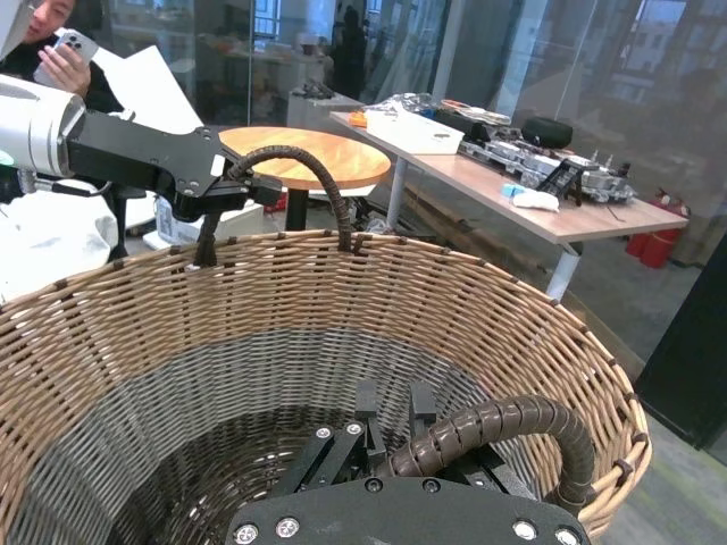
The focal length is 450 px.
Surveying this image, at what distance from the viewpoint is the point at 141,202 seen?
7.510 feet

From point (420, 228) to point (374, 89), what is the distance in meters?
1.530

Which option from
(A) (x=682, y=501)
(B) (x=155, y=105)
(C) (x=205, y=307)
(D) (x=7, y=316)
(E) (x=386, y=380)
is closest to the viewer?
(D) (x=7, y=316)

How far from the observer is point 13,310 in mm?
268

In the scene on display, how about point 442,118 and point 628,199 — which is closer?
point 628,199

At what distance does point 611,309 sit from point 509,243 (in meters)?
0.625

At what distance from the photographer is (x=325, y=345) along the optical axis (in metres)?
0.434

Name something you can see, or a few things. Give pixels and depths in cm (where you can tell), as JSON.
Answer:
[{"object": "handle", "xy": [489, 436], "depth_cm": 13.6}, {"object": "person", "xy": [48, 45]}]

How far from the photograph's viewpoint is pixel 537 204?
4.277 feet

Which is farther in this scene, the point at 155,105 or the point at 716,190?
the point at 155,105

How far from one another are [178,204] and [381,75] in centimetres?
358.0

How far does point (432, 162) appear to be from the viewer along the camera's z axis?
1.591m

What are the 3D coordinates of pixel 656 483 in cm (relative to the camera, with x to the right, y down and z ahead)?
(93.2, 66.4, 141.4)

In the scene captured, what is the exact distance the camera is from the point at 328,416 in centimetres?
46.0

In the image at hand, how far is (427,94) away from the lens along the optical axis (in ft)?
6.710

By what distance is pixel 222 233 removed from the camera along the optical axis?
1.996m

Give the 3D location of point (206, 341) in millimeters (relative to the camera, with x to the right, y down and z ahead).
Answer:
(-135, 57, 384)

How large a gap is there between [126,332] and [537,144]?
152.7 cm
